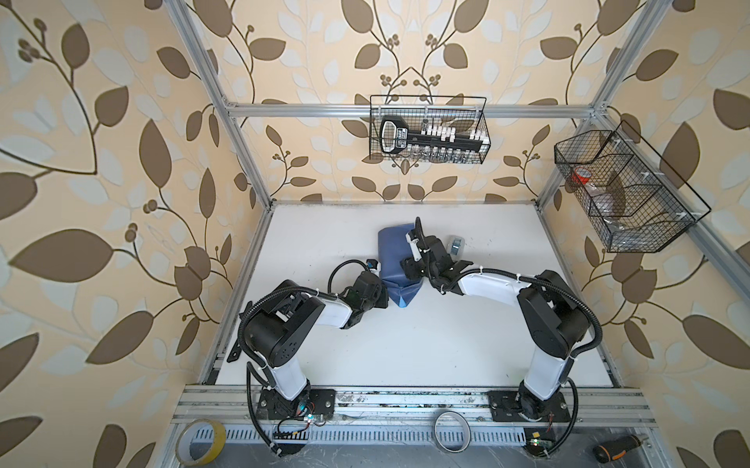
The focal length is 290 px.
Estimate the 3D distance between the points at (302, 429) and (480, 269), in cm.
60.7
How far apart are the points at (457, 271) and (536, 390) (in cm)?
30.5
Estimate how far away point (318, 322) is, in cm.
52.5
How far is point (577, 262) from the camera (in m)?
1.049
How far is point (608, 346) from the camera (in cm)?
89.0
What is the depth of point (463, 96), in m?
0.909
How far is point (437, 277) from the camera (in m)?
0.718
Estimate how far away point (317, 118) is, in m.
0.974
